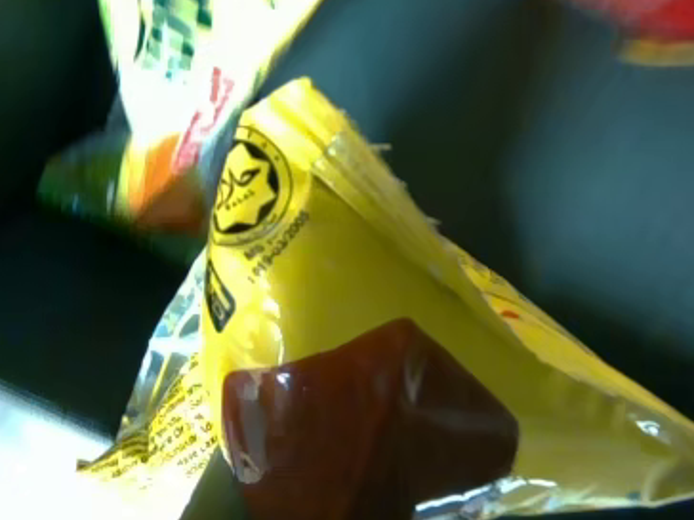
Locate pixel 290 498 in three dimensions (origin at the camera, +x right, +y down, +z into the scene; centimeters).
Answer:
(-0.6, 2.6, 6.9)

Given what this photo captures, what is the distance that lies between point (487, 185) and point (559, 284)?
3.7 cm

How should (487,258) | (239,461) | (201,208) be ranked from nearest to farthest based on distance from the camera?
(239,461), (201,208), (487,258)

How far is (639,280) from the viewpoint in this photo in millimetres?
180

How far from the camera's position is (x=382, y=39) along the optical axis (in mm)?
154

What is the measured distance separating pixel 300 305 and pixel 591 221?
0.122 metres

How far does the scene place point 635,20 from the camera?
0.095 m

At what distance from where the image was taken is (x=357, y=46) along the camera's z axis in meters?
0.156

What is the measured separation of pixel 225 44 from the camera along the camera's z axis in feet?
0.368

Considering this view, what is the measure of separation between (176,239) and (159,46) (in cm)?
6.9

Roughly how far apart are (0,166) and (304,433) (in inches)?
4.22

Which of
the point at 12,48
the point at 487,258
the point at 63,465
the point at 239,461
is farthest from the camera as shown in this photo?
the point at 63,465

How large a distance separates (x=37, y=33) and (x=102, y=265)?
63 mm

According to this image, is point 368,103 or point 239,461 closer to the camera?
point 239,461

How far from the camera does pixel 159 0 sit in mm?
107

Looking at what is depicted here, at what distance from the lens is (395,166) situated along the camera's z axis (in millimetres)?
171

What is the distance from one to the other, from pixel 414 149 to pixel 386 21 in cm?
3.4

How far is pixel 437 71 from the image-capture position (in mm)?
157

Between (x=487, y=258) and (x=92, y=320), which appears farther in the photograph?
(x=487, y=258)

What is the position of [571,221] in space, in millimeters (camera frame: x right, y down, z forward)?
(59, -11, 174)

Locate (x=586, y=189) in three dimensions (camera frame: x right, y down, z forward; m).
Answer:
(0.062, -0.019, 0.169)

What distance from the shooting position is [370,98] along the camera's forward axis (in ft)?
0.532

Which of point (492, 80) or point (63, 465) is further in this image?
point (63, 465)
